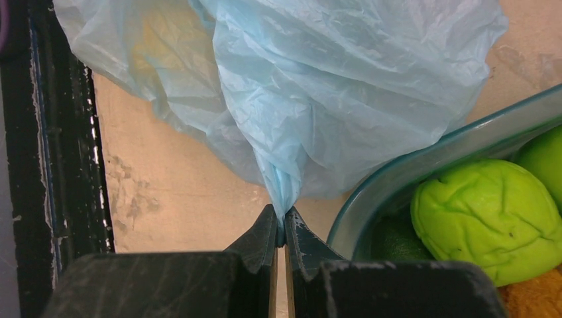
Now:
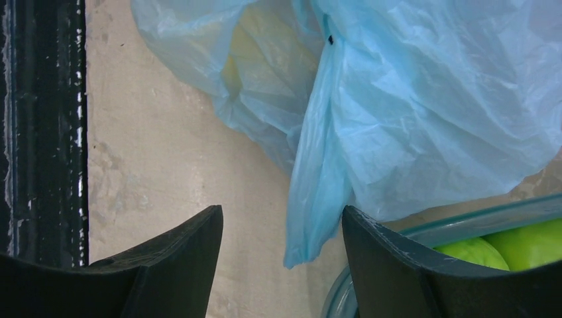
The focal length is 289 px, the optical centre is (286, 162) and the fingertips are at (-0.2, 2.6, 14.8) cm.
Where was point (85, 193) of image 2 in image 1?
[106, 205]
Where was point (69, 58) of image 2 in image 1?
[80, 89]
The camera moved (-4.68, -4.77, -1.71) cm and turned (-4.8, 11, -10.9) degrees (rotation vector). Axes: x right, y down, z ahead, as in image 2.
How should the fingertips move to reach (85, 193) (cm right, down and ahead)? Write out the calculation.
Match in image 1: (106, 205)
Lens distortion: small
Corrected for the turn = (106, 205) rotated by (4.8, -11, 10.9) degrees = (15, 140)
Disparity in x = 15 - 85 = -70 px
Pixels from centre = 15 - 286 = -271 px
Depth = (focal length * move right - pixels from centre * move ahead) / disparity = (289 * (-4.68) - (-271) * (-1.71)) / (-70) = (-1352.52 - 463.41) / (-70) = -1815.93 / (-70) = 25.9 cm
Right of the camera: about -18.3 cm
Down from the camera: about 2.8 cm
From the fingertips = (right, down, depth) - fingertips = (-18.3, 2.8, 25.9) - (-0.2, 2.6, 14.8) = (-18.1, 0.2, 11.1) cm
Would the fingertips close on that exact spot? no
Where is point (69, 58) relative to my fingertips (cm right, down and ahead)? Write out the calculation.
Match in image 1: (80, 89)
Lens distortion: small
Corrected for the turn = (80, 89) rotated by (4.8, -11, 10.9) degrees = (-2, -6)
Disparity in x = -2 - 69 = -71 px
Pixels from centre = -2 - 286 = -288 px
Depth = (focal length * move right - pixels from centre * move ahead) / disparity = (289 * (-4.68) - (-288) * (-1.71)) / (-71) = (-1352.52 - 492.48) / (-71) = -1845 / (-71) = 26.0 cm
Right of the camera: about -19.9 cm
Down from the camera: about -9.5 cm
From the fingertips = (right, down, depth) - fingertips = (-19.9, -9.5, 26.0) - (-0.2, 2.6, 14.8) = (-19.7, -12.1, 11.2) cm
Would the fingertips close on that exact spot? no
